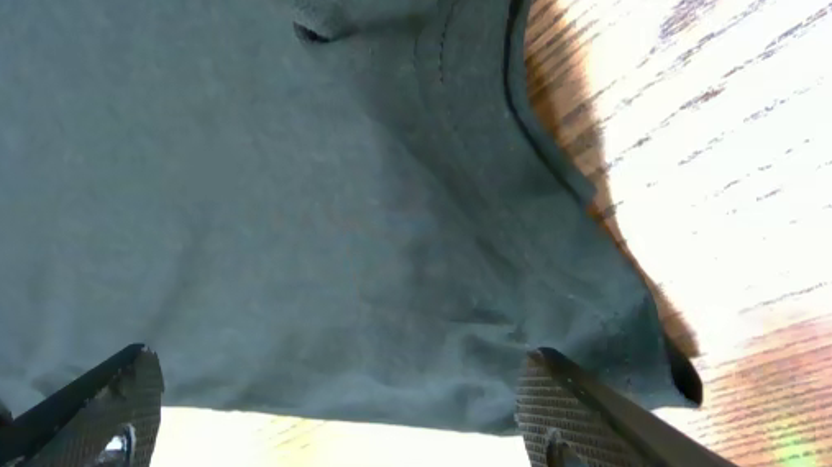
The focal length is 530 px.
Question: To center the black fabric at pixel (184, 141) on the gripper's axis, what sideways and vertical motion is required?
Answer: 5.8 centimetres to the left, 0.2 centimetres up

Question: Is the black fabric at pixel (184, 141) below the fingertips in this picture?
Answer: no

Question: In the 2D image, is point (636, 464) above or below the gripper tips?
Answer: below

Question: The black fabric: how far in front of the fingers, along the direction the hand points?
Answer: 11.3 centimetres

